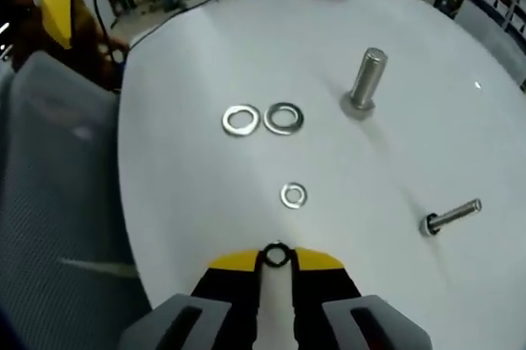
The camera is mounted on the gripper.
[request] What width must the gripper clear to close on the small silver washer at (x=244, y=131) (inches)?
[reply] 1.4 inches.
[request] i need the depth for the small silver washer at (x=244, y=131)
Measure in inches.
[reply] 6.9 inches.
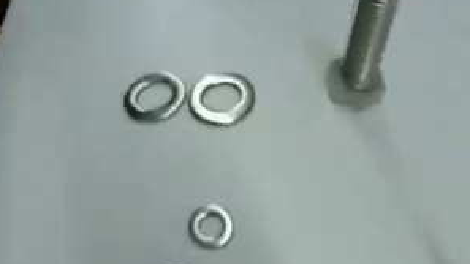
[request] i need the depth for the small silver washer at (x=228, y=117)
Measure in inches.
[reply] 6.7 inches.
